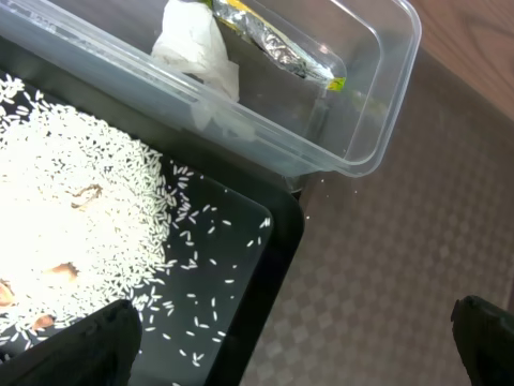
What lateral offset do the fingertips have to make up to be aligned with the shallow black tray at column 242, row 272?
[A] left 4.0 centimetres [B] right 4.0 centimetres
A
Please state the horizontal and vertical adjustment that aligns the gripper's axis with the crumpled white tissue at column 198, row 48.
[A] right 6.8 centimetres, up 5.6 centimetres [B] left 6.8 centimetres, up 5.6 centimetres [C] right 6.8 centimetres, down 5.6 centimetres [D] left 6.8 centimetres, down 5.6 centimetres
B
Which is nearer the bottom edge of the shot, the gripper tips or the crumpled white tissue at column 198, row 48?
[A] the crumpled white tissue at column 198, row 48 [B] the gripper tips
B
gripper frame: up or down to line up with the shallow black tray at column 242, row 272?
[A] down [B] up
A
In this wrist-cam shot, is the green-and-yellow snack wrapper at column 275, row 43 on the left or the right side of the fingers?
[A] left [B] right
A
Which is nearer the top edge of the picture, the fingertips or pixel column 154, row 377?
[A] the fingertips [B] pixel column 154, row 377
A
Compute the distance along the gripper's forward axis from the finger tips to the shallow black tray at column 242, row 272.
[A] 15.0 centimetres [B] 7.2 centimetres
A
